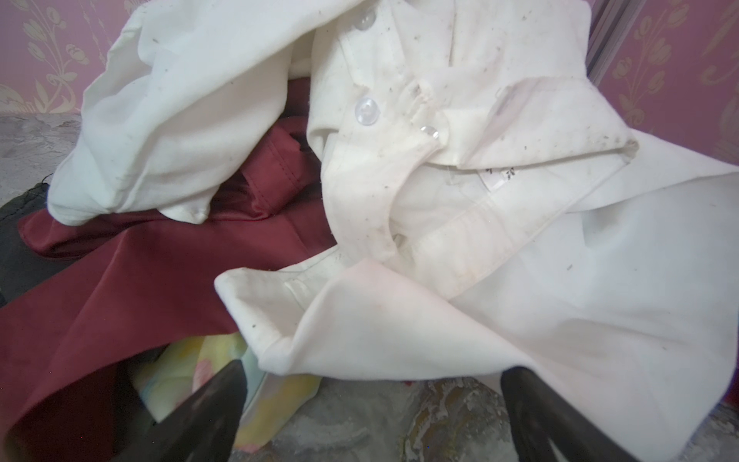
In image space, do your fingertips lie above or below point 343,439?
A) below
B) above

B

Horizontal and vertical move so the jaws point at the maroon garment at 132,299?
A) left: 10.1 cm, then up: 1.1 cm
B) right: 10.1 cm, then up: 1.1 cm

A

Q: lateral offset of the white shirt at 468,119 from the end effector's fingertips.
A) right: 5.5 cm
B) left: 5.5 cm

A

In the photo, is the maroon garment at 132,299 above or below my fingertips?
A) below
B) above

B

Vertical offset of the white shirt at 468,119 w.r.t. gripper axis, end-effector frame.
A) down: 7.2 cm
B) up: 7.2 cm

B

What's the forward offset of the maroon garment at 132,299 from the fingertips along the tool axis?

2.5 cm.

